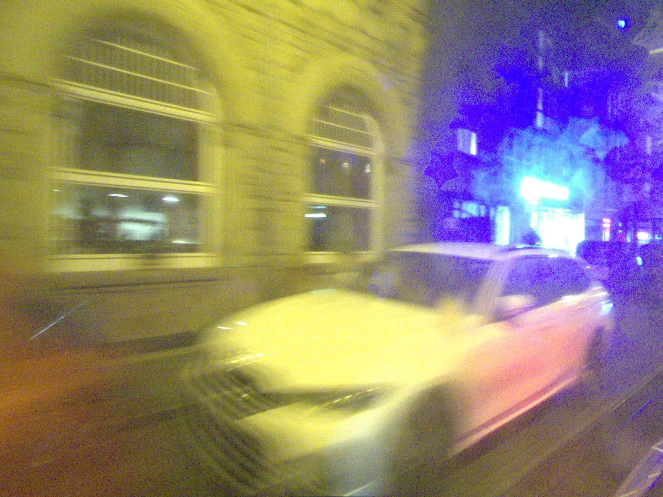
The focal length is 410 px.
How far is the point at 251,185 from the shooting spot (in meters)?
5.74

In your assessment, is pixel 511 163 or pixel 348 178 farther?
pixel 511 163

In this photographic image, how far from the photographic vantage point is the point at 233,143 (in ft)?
18.2

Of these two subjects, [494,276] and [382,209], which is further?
[382,209]

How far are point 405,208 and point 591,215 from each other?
23.2 m

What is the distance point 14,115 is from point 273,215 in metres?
3.08

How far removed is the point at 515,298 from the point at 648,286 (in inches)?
378

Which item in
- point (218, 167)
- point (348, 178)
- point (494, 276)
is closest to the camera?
point (494, 276)

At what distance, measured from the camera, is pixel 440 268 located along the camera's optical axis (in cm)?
406

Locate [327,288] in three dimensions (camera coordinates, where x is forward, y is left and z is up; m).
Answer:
(3.83, 0.04, -0.35)

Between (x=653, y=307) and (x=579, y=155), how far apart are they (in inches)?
763

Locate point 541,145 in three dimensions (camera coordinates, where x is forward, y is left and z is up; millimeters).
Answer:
(21116, -10841, 5150)

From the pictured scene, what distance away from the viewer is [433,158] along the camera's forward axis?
16990 mm

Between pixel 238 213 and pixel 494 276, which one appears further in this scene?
pixel 238 213

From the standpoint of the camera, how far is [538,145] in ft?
67.6

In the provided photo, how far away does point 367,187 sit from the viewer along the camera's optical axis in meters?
8.05

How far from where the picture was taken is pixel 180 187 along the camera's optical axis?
17.9 feet

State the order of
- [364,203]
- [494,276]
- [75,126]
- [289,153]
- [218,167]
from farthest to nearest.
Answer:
[364,203]
[289,153]
[218,167]
[75,126]
[494,276]

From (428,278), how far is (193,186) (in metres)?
3.34

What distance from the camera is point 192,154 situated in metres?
5.88

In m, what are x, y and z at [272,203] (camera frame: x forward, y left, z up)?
(5.94, 0.86, 0.63)

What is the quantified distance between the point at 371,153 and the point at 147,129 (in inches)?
159

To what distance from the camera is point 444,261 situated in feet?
12.9
